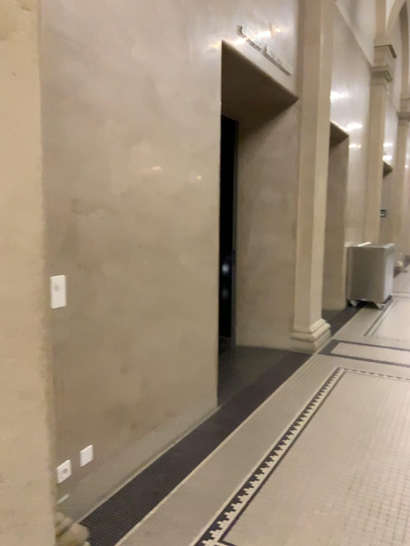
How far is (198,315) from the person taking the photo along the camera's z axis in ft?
10.8

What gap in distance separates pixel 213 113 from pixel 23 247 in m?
2.18

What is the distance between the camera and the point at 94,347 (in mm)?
2318

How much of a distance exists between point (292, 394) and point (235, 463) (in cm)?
121

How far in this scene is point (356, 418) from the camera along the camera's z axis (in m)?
3.41

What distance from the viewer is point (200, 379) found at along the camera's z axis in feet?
11.1

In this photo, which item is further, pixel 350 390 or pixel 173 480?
pixel 350 390

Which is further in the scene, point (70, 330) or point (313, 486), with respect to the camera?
point (313, 486)

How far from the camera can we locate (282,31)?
4.32 metres

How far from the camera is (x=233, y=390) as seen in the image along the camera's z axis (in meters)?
3.92

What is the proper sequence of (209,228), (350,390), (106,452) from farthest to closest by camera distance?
(350,390) > (209,228) > (106,452)

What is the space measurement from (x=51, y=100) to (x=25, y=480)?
58.7 inches

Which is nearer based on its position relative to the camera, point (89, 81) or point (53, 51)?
point (53, 51)

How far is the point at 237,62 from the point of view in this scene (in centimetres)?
362

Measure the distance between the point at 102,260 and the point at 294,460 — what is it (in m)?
1.69

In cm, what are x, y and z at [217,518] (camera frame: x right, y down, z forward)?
(6, 122, 226)

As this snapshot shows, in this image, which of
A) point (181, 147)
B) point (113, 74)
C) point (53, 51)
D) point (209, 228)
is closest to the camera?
point (53, 51)

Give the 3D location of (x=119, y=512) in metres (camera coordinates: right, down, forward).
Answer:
(-0.44, 1.22, 2.33)

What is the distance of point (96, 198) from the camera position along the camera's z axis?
2260mm

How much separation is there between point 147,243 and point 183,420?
1327 millimetres

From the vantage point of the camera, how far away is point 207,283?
3.36 metres

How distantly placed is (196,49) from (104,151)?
3.98 feet

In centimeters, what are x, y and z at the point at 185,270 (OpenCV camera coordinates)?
(-13, 0, 308)
